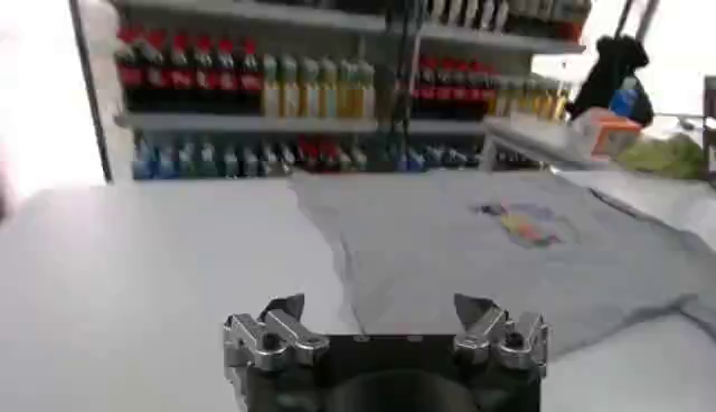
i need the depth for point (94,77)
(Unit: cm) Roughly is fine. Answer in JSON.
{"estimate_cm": 104}
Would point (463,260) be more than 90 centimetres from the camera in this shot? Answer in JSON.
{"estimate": false}
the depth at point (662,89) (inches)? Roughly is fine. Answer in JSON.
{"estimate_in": 100}
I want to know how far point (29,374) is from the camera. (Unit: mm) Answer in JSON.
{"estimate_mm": 262}
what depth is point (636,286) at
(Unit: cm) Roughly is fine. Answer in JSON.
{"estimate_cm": 45}
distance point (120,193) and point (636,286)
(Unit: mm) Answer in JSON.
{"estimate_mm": 696}
